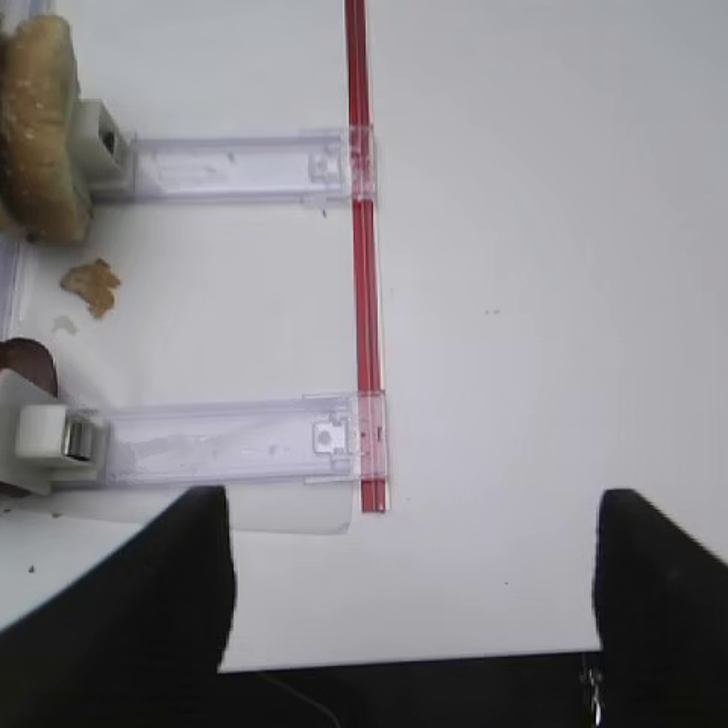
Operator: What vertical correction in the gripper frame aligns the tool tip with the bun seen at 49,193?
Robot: Up 2.1 cm.
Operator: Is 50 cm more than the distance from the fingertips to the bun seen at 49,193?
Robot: Yes.
